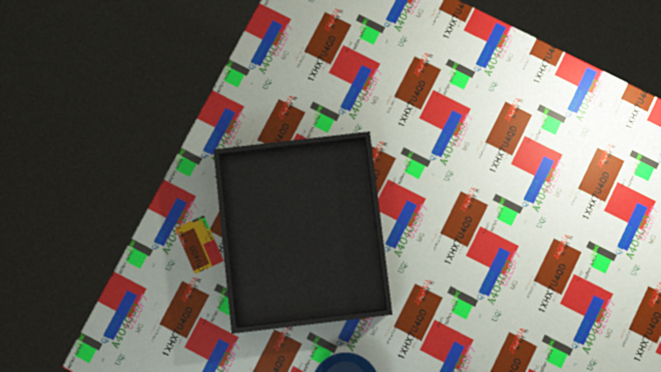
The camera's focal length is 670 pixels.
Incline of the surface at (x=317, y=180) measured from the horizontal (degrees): 0 deg
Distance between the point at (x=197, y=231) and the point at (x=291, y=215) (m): 0.16 meters
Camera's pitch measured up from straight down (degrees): 6 deg
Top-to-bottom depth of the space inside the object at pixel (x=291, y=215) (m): 0.04 meters
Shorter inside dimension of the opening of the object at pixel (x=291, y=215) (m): 0.25 meters
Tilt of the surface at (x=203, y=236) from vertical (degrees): 90 deg
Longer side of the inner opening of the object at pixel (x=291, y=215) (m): 0.29 meters
